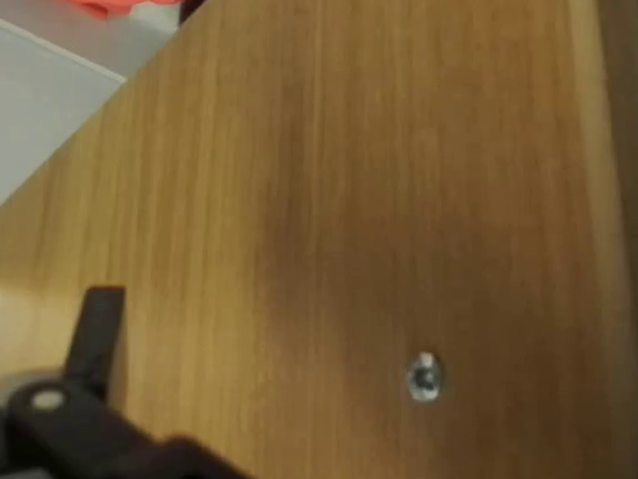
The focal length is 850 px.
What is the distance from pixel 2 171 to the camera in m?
0.878

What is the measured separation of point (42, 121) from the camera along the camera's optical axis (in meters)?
0.925

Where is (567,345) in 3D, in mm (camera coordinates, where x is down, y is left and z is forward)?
(13, -30, 112)

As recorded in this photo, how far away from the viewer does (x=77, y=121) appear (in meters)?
0.959

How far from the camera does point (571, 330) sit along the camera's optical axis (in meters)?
0.112

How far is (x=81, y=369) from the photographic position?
12.3 cm

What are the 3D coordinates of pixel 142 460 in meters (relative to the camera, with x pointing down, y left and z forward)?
(0.025, 0.020, 0.094)

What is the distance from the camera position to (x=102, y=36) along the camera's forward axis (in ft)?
3.312

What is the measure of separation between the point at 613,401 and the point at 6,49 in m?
0.927

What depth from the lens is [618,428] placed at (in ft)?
0.344

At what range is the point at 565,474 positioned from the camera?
108mm

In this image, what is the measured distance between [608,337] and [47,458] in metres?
0.069

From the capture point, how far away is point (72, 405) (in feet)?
0.365

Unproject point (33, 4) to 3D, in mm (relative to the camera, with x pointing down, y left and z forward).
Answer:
(-276, 333, 954)
